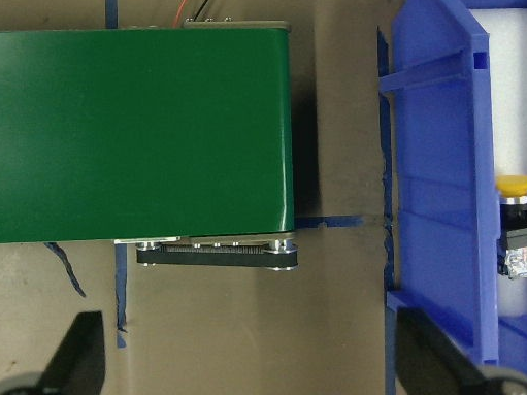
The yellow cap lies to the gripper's right.
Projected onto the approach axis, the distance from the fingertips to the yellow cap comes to 21.8 cm.
